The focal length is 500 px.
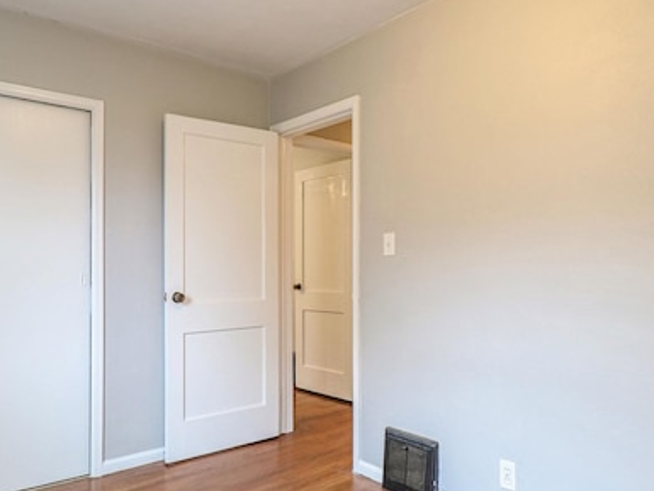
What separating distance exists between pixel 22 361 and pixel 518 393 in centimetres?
243

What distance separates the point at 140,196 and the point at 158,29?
917 millimetres

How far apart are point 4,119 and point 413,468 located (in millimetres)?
2673

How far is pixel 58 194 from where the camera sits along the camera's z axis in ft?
9.03

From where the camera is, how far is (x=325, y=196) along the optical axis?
4546 mm

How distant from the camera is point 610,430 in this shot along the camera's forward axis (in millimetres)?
1738

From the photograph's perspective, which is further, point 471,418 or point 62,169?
point 62,169

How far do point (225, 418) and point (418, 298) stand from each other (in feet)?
4.99

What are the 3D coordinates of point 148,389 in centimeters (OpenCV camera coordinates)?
(-105, 86, 297)

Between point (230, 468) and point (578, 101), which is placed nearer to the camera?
point (578, 101)

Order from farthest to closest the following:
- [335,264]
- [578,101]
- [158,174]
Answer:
[335,264] > [158,174] > [578,101]

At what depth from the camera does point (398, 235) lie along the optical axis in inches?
101

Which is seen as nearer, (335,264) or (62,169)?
(62,169)

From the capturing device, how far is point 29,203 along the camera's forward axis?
2666 millimetres

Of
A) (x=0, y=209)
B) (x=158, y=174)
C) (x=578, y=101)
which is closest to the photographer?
(x=578, y=101)

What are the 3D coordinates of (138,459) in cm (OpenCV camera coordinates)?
(-109, 125, 290)

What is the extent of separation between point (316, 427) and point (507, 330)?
1963 millimetres

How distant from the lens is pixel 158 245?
306cm

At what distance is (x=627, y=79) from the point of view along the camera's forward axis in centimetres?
176

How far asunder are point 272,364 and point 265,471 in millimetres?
724

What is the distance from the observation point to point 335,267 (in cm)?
439

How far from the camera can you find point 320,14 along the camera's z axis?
2.61 m

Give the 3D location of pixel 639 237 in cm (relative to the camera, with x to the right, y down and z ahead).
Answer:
(110, -3, 170)
